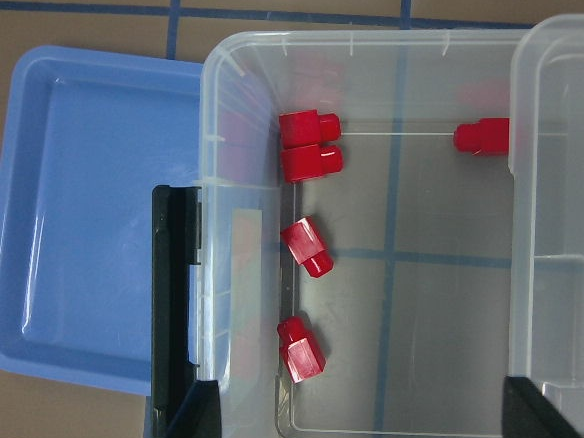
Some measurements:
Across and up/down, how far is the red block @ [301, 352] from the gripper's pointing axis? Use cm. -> Left 3.5 cm / down 9.7 cm.
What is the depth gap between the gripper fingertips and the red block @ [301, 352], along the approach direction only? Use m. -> About 0.270 m.
